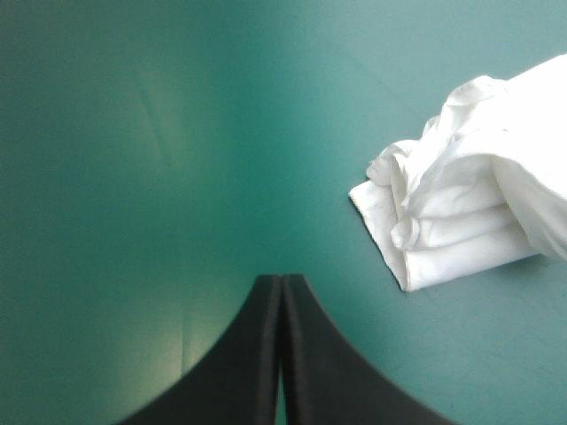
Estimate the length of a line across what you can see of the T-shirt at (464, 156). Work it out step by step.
Real size: about 13.6 cm
Endpoints: (451, 92), (488, 268)
Size in the image = sqrt((488 - 451)^2 + (268 - 92)^2) = 180 px
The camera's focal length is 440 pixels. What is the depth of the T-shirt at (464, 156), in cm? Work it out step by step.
Depth = focal length * real size / size in the image = 440 * 13.6 / 180 = 33.2 cm
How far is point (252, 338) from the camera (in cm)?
8.4
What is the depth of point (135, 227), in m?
0.398
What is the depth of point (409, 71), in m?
0.385
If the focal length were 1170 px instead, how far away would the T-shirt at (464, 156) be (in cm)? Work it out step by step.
Depth = focal length * real size / size in the image = 1170 * 13.6 / 180 = 88.4 cm
